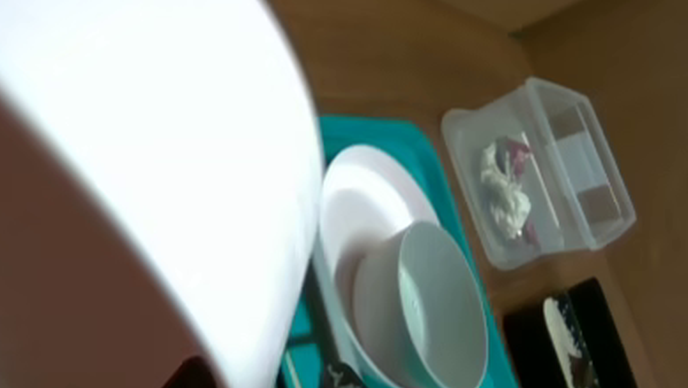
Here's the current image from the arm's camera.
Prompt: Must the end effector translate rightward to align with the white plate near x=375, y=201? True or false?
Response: True

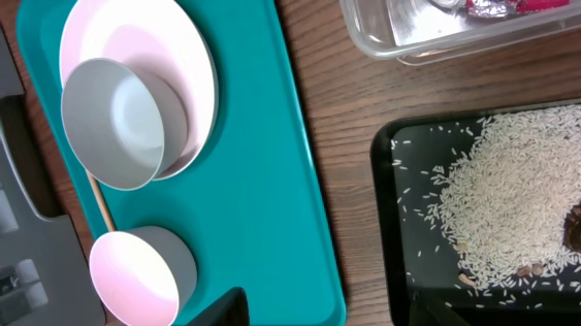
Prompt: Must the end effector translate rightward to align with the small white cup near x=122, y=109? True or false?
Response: False

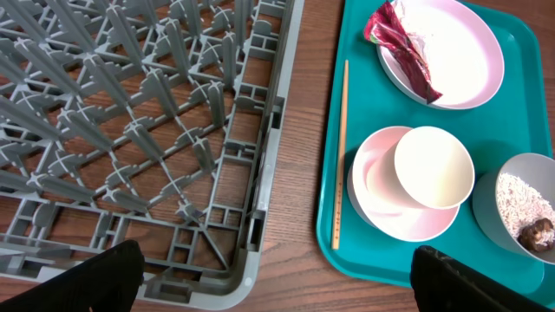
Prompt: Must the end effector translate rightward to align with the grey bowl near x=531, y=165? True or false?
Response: True

